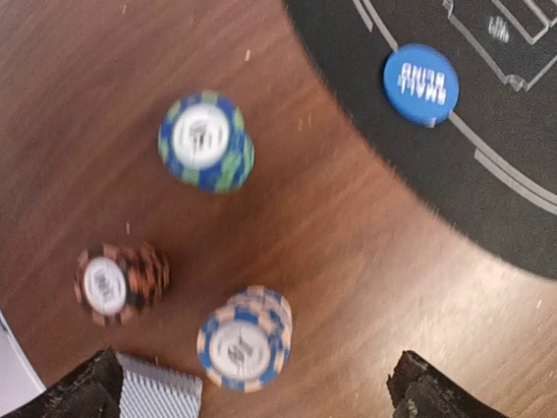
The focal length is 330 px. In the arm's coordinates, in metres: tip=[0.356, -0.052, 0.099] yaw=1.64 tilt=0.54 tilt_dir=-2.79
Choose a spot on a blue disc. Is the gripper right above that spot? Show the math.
Blue disc: at (421, 85)
Spot straight below the gripper: (272, 334)
Offset right in the picture ≈ 0.084 m
Offset up in the picture ≈ 0.128 m
Picture right, in the arm's axes = (cos(yaw), sin(yaw)) = (cos(1.64), sin(1.64)) = (-0.069, 0.998)
Picture up, in the arm's axes = (-sin(yaw), cos(yaw)) = (-0.998, -0.069)
Move = offset right × picture right + offset up × picture up = 0.084 × (-0.069, 0.998) + 0.128 × (-0.998, -0.069) = (-0.134, 0.075) m
Goal = tip + move = (0.356, -0.052) + (-0.134, 0.075) = (0.222, 0.023) m
Distance to move = √((-0.134)² + 0.075²) = 0.154 m
Lined up (within 0.02 m)? 0.154 ≥ 0.02, so no
